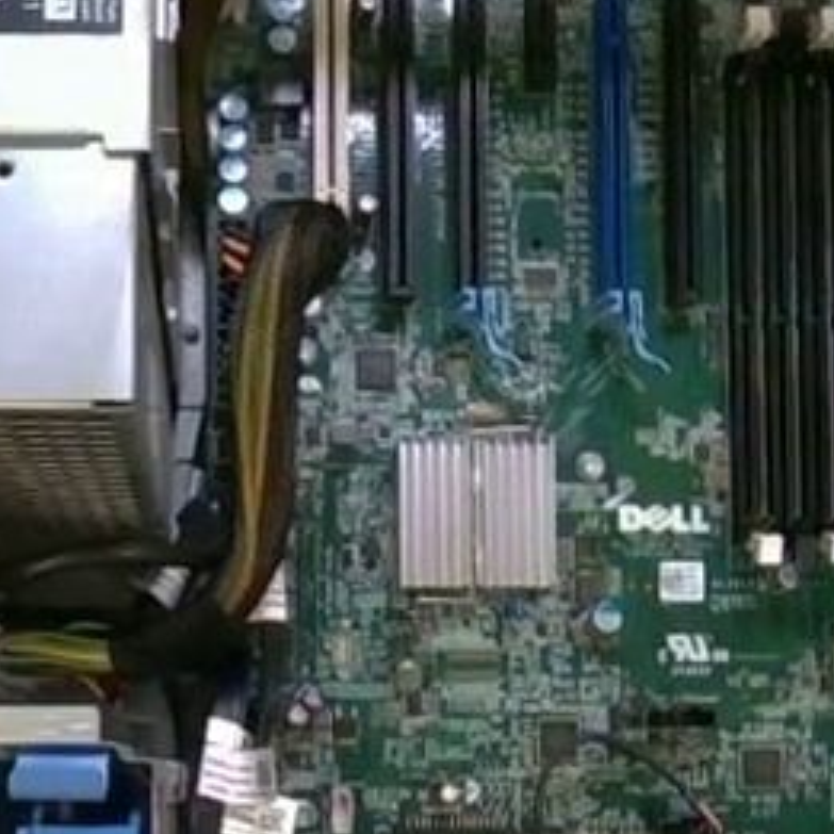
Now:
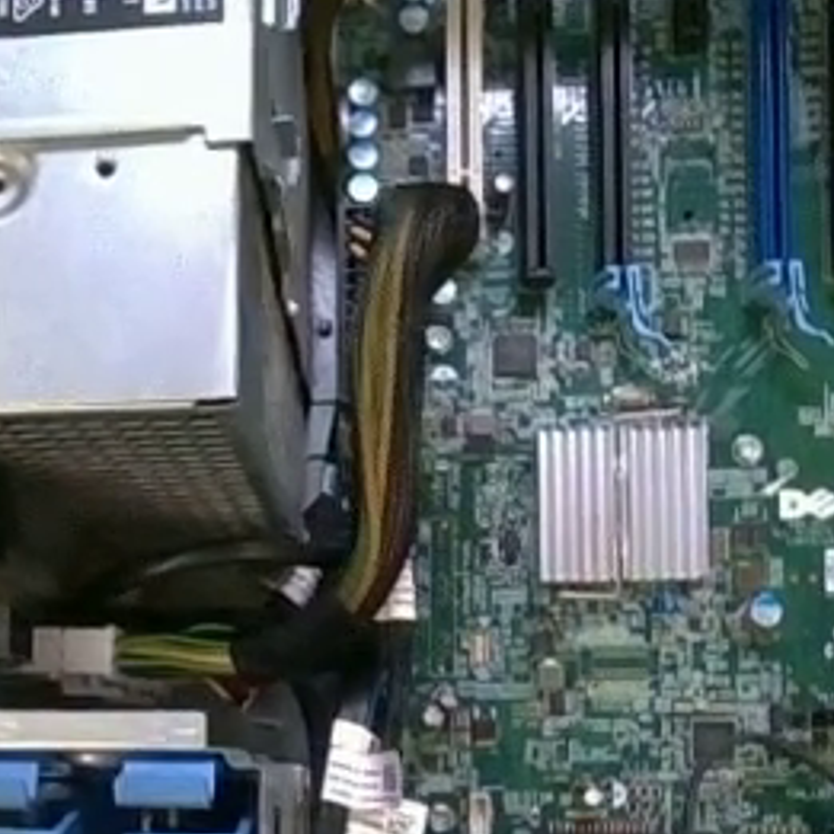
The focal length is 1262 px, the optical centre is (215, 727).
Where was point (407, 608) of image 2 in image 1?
[278, 610]
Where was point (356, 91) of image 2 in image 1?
[226, 105]
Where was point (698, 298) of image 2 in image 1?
[545, 322]
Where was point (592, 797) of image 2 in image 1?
[448, 793]
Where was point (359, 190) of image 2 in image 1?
[229, 202]
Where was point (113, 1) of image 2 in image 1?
[13, 5]
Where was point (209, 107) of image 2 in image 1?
[107, 115]
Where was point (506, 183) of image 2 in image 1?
[369, 203]
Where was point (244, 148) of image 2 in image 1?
[141, 158]
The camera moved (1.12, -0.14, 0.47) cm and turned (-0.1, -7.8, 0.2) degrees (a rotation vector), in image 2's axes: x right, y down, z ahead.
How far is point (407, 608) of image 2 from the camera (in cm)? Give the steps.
Same point in image 1: (278, 610)
Lens distortion: small
Without the rotation = (278, 610) rotated by (0.1, 7.8, -0.2) degrees = (452, 605)
Parallax in x = 452 - 407 = 45 px
Pixels from centre = 452 - 215 = 237 px
Depth = (focal length * move right - pixels from centre * move ahead) / parallax = (1262 * 1.12 - 237 * 0.47) / 45 = (1413.44 - 111.39) / 45 = 1302.05 / 45 = 28.9 cm
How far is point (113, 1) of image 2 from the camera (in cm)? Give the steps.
Same point in image 1: (13, 5)
Lens distortion: too large to triangulate
Depth ≈ 20.9 cm
